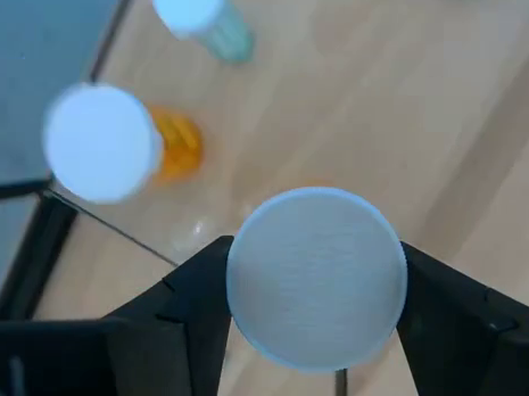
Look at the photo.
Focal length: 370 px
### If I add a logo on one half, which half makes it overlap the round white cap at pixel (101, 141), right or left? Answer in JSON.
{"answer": "left"}

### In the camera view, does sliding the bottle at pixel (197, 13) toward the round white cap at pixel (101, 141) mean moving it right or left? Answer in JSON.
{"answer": "left"}

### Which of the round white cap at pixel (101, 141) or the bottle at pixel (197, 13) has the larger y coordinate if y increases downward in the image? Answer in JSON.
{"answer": "the round white cap"}

